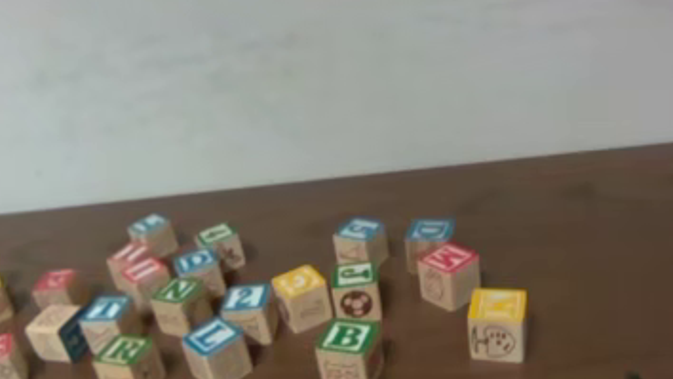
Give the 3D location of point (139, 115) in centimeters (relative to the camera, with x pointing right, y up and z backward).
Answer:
(-20.7, 7.7, -64.4)

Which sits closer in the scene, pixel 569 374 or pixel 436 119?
pixel 569 374

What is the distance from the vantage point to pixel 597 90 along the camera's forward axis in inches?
22.85

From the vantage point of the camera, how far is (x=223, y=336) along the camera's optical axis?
0.372m

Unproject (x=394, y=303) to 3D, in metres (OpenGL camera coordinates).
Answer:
(0.040, -0.080, -0.428)

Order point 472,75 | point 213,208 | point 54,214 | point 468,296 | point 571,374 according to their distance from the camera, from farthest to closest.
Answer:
point 54,214, point 213,208, point 472,75, point 468,296, point 571,374

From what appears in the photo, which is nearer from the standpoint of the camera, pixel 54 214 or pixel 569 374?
pixel 569 374

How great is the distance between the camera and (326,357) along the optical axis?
0.348 metres

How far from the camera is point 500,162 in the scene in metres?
0.610

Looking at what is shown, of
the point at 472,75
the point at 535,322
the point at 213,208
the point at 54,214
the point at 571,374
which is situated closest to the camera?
the point at 571,374

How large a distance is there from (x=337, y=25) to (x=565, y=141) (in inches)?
9.48

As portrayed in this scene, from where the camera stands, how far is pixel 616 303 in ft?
1.280

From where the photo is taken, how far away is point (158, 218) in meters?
0.548

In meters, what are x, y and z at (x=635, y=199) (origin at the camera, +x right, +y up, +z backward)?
(0.238, -0.009, -0.507)

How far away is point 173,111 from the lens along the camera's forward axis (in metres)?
0.637

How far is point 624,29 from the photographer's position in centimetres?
55.7

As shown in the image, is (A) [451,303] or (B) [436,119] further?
(B) [436,119]

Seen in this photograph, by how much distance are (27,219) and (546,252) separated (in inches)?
22.03

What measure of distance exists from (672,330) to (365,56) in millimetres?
350

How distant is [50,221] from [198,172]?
17.9cm

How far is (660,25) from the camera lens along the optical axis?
552 millimetres

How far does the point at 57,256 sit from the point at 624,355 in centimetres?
49.6

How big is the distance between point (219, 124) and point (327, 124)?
11.2cm
